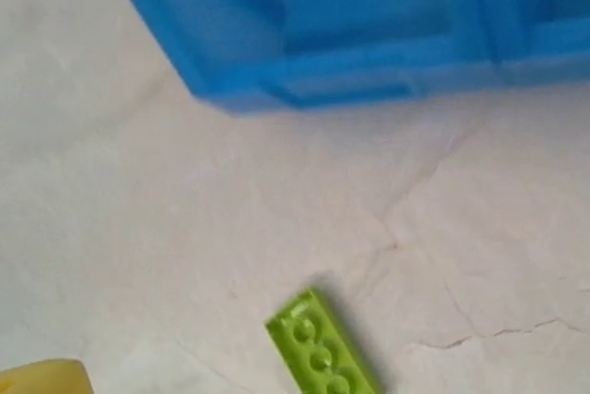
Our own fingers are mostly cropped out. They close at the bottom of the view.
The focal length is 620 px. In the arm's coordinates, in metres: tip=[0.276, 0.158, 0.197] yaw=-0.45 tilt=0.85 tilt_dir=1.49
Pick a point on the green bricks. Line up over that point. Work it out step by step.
Green bricks: pixel (320, 358)
Going straight down, the gripper lands at: (567, 367)
Offset right in the picture ≈ -0.113 m
Offset up in the picture ≈ 0.004 m
Picture right, in the arm's axes = (cos(yaw), sin(yaw)) = (cos(-0.45), sin(-0.45)) = (0.900, -0.435)
Picture up, in the arm's axes = (-sin(yaw), cos(yaw)) = (0.435, 0.900)
Move = offset right · picture right + offset up · picture up = -0.113 · (0.900, -0.435) + 0.004 · (0.435, 0.900) = (-0.100, 0.053) m
Goal = tip + move = (0.276, 0.158) + (-0.100, 0.053) = (0.176, 0.211) m
Distance to move = √((-0.100)² + 0.053²) = 0.113 m
Lined up before the move (within 0.02 m)? 0.113 ≥ 0.02, so no
